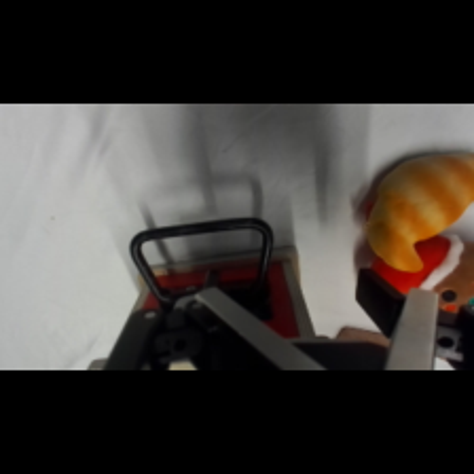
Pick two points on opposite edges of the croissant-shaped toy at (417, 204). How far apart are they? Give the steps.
Actual size: about 8.9 cm
Edges: (379, 254), (455, 155)
Size in the image = sqrt((455 - 379)^2 + (254 - 155)^2) = 125 px
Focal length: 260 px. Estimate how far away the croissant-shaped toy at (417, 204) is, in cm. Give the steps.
Depth = focal length * actual size / size in the image = 260 * 8.9 / 125 = 18.5 cm
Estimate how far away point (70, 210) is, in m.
0.220
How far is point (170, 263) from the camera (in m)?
0.248
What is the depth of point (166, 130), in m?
0.192
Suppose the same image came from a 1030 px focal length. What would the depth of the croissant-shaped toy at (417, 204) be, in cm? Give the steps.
Depth = focal length * actual size / size in the image = 1030 * 8.9 / 125 = 73.3 cm
